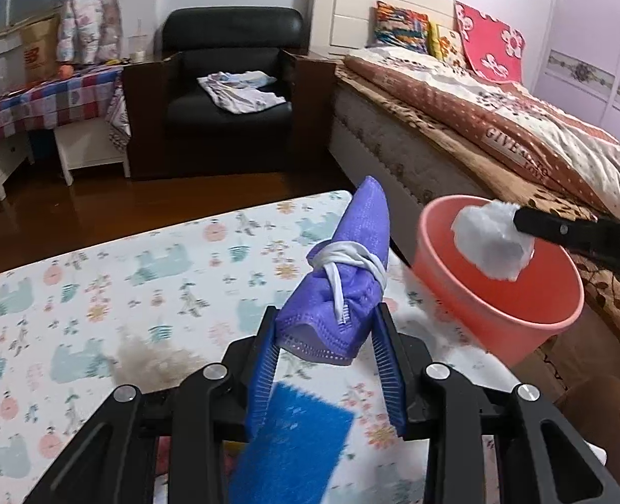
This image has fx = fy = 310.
### What distance separates pixel (387, 27) from the camera? Roughly is fine.
56 in

### From this vantage point, how far off is pixel (280, 334)? Roughly is fine.
4 in

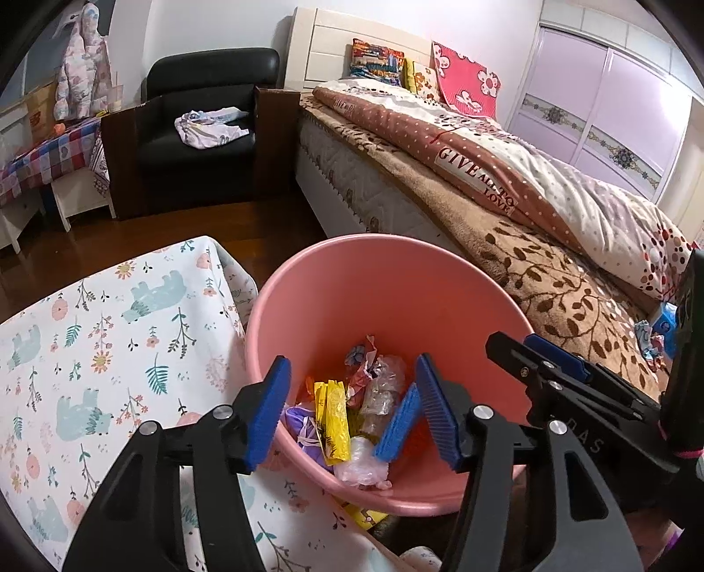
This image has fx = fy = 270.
### What distance separates pixel (210, 80) from the camera? Roughly is fine.
39 in

### From this vantage point, how far off is pixel (528, 325)? Roughly is fine.
8 in

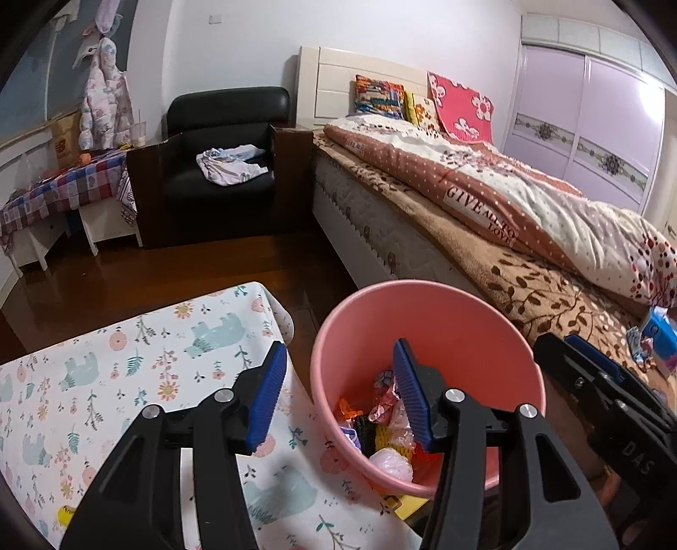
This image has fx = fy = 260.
### What distance separates pixel (489, 81) from the camera? Roughly is fine.
66 in

### From this vantage point, how far off is pixel (194, 119)? Roughly is fine.
46 in

